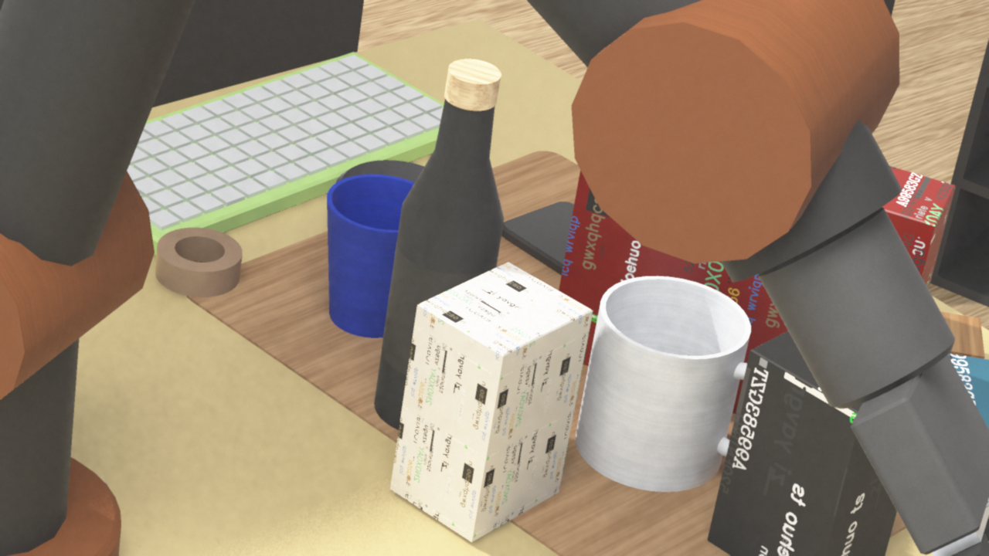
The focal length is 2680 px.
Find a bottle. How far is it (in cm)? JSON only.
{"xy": [443, 222], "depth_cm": 153.0}
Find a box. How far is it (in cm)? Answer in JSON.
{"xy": [489, 399], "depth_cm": 147.1}
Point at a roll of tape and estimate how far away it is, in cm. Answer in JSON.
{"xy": [192, 273], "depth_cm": 169.0}
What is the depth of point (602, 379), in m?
1.57
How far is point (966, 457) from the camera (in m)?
1.15
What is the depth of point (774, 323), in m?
1.63
